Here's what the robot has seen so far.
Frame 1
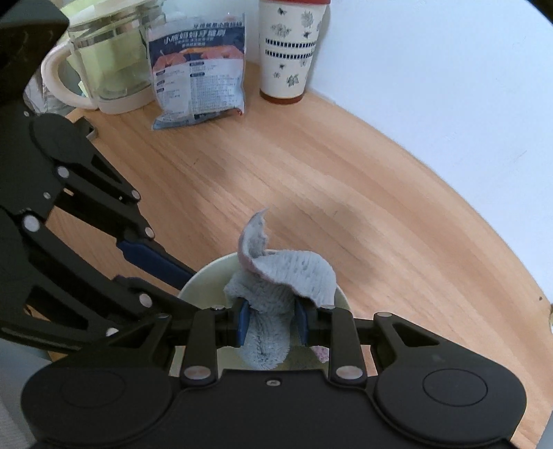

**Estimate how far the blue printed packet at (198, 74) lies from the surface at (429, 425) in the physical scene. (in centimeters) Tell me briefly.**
Just about 34.5cm.

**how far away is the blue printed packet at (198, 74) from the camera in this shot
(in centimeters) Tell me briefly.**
The depth is 25.2cm.

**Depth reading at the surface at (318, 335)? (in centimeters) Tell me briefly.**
Around 9.1cm.

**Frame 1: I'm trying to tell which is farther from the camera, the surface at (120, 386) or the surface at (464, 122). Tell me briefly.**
It would be the surface at (464, 122).

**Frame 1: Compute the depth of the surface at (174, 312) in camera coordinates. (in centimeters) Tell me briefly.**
It's 12.0cm away.

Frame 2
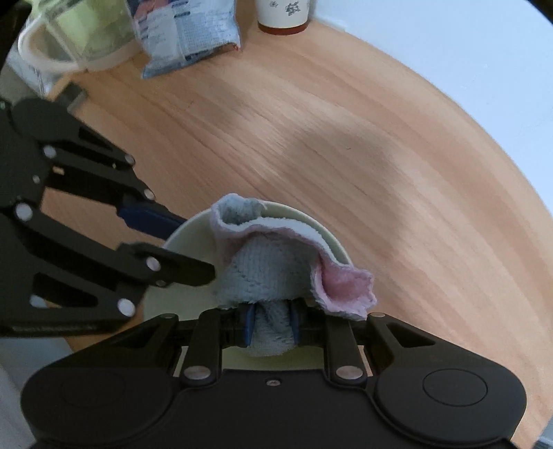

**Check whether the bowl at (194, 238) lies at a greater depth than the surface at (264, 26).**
no

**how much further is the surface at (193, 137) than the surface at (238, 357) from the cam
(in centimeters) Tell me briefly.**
Roughly 9.3cm farther from the camera.

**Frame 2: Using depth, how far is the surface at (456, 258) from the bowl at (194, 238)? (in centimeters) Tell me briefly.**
Roughly 20.6cm.

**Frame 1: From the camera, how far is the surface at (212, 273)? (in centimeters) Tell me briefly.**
It's about 15.2cm away.

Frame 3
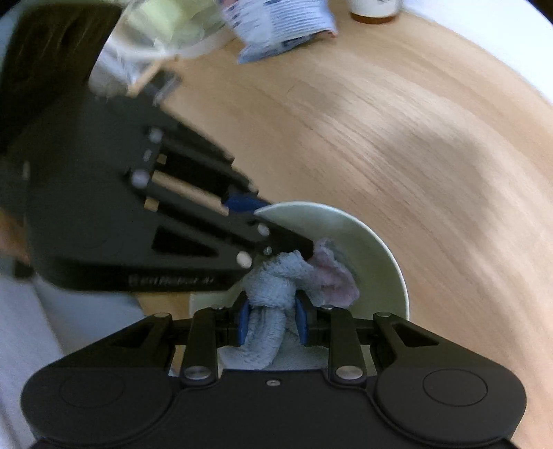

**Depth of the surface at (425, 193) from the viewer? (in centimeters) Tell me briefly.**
It's roughly 16.0cm from the lens.

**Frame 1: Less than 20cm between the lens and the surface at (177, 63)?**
no

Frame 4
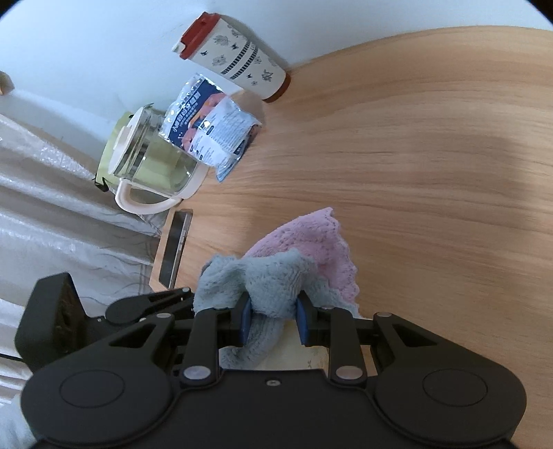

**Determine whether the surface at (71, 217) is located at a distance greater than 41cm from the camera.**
yes

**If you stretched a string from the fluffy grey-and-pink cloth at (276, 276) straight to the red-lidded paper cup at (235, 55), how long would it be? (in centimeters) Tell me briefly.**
roughly 33.0cm

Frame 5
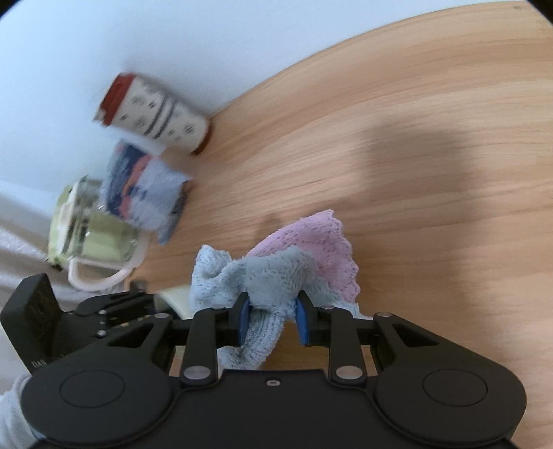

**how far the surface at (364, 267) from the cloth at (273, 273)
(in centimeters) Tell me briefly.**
I'd say 9.3cm.

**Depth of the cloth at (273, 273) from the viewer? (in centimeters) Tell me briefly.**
I'd estimate 11.9cm.

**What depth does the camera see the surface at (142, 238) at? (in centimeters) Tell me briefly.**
Depth: 44.7cm.

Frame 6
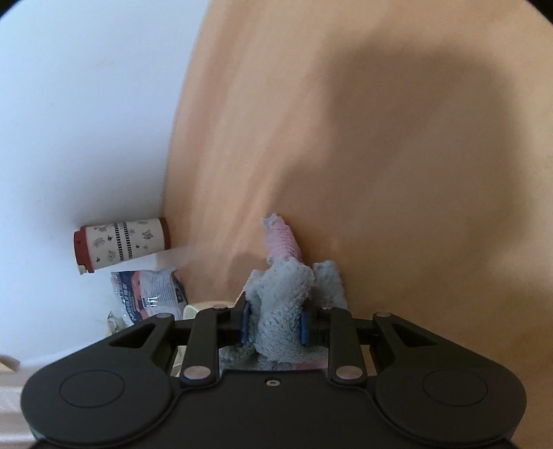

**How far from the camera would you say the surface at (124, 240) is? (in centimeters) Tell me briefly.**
Its depth is about 39.7cm.

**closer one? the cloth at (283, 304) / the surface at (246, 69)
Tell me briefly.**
The cloth at (283, 304) is in front.

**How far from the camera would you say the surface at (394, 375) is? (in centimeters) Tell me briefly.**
The depth is 5.2cm.

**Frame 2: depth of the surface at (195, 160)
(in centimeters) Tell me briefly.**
Around 21.0cm.

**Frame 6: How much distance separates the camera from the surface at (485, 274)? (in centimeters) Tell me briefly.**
Maybe 7.1cm.

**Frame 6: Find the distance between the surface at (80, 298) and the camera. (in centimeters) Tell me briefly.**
Maybe 54.8cm.

